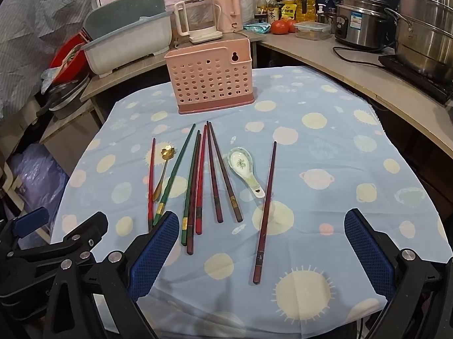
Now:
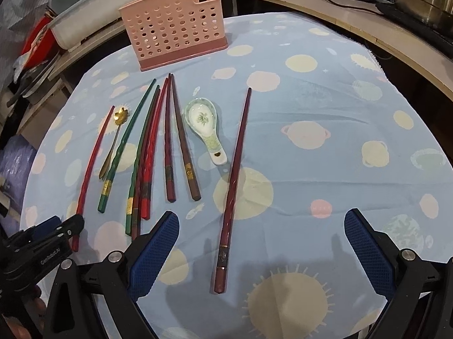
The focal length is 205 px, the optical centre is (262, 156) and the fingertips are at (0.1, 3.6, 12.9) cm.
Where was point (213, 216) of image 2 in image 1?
[252, 233]
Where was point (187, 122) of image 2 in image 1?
[230, 165]
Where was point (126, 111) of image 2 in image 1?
[173, 149]
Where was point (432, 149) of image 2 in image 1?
[414, 187]
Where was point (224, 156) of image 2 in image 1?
[262, 192]
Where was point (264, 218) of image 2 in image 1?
[288, 234]
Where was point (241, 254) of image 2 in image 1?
[272, 258]
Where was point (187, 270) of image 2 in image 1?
[233, 269]
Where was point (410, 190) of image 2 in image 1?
[392, 219]
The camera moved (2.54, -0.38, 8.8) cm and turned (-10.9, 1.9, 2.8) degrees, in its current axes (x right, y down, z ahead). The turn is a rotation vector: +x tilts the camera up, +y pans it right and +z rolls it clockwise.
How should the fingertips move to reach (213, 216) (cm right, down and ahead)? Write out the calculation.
Match in image 1: (252, 233)
Lens distortion: small
Corrected for the turn = (252, 233) rotated by (10.9, -1.9, -2.8) degrees = (249, 192)
Parallax in x = 249 - 213 = 36 px
Pixels from centre = 249 - 262 = -13 px
Depth = (focal length × move right - pixels from centre × move ahead) / parallax = (205 × 2.54 - (-13) × 8.8) / 36 = (520.7 - (-114.4)) / 36 = 635.1 / 36 = 17.6 cm
Right of the camera ≈ -4.4 cm
Down from the camera ≈ 5.5 cm
Offset = (right, down, depth) - fingertips = (-4.4, 5.5, 17.6) - (0.1, 3.6, 12.9) = (-4.5, 1.9, 4.7) cm
If I closed now, would that point be between the fingertips? no
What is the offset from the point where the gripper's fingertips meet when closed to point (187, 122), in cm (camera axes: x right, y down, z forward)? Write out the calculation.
Match in image 1: (230, 165)
Lens distortion: too large to triangulate
Estimated depth ≈ 22.3 cm
Right of the camera ≈ -8.6 cm
Down from the camera ≈ -4.0 cm
Offset = (right, down, depth) - fingertips = (-8.6, -4.0, 22.3) - (0.1, 3.6, 12.9) = (-8.7, -7.6, 9.4) cm
If I closed now, would that point be between the fingertips? no
